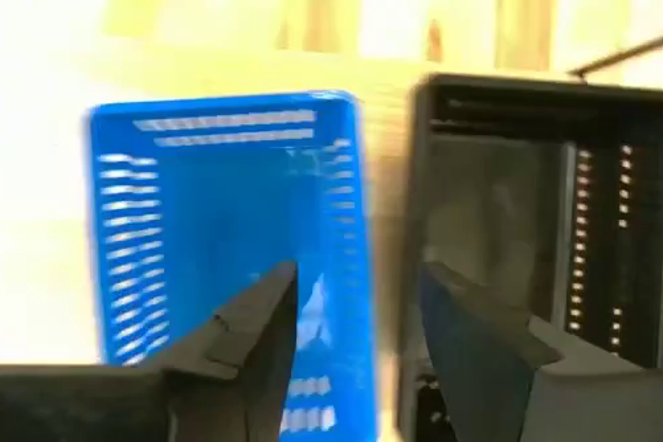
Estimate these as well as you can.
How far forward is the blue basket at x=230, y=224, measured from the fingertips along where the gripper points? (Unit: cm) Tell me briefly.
Approx. 12.2 centimetres.
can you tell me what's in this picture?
a blurry view past two dark gripper fingers shows a blue plastic basket and a black plastic crate side by side on a light wooden surface.
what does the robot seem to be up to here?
maybe moving something between bins
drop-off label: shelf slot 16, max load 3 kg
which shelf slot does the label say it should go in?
slot 16
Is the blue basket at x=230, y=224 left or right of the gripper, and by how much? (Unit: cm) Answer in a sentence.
My estimate is 6.3 centimetres left.
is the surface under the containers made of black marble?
no, it looks like light wood
